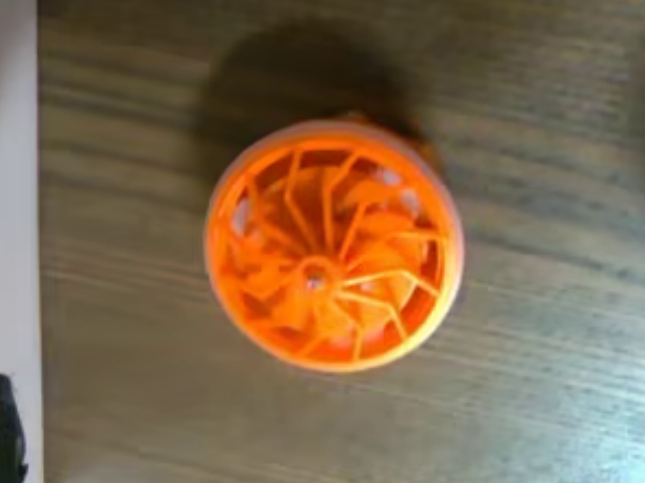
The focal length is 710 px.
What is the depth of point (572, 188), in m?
0.155
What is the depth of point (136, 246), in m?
0.173
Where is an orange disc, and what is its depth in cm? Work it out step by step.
Position in the image: (332, 231)
Edges: (205, 245), (463, 245)
Span in pixels = 463 - 205 = 258 px
Actual span ~ 5.2 cm
Depth = focal length * actual span / span in pixels = 710 * 5.2 / 258 = 14.3 cm
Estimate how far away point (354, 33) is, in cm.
15.5
